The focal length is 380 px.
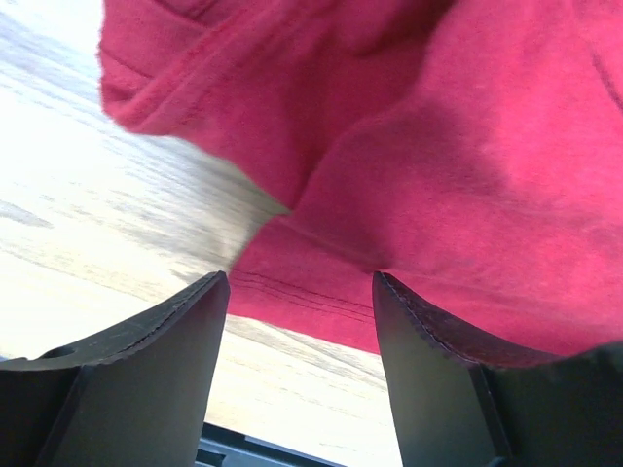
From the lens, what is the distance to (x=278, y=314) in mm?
174

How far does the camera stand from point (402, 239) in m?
0.12

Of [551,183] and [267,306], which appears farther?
[267,306]

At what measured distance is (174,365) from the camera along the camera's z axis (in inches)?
3.81

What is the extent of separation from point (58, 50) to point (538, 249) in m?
0.16

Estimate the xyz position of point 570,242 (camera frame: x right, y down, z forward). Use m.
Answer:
(0.085, 0.001, 0.125)

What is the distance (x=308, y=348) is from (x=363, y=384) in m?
0.04

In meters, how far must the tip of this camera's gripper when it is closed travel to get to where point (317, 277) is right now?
0.01

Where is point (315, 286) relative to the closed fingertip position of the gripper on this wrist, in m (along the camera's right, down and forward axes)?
(0.007, 0.004, 0.015)

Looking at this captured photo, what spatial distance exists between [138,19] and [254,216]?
7.2 cm

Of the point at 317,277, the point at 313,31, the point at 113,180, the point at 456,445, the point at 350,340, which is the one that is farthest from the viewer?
the point at 350,340

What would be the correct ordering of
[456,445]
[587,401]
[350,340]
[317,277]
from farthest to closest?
1. [350,340]
2. [317,277]
3. [456,445]
4. [587,401]

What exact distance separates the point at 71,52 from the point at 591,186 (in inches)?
6.16

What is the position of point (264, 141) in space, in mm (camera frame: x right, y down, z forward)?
(-14, -27, 104)

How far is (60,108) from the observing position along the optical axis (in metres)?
0.12

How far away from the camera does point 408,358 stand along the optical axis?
9.9 cm

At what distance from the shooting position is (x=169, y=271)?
16.2 cm

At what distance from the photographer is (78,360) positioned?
0.224 ft

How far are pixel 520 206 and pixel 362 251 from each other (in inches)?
2.06

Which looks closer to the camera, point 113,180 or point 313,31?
point 313,31

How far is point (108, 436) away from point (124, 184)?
0.10 m

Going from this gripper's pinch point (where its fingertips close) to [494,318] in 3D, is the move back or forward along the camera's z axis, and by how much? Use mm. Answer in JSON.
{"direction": "forward", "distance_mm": 23}

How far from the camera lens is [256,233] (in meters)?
0.15

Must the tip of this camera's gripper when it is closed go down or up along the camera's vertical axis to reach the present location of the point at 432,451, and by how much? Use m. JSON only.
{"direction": "down", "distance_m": 0.030}

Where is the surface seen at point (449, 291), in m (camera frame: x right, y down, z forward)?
(0.057, 0.022, 0.160)

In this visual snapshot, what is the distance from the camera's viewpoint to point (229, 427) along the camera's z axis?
0.766 ft

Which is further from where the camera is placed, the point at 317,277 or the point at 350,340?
the point at 350,340
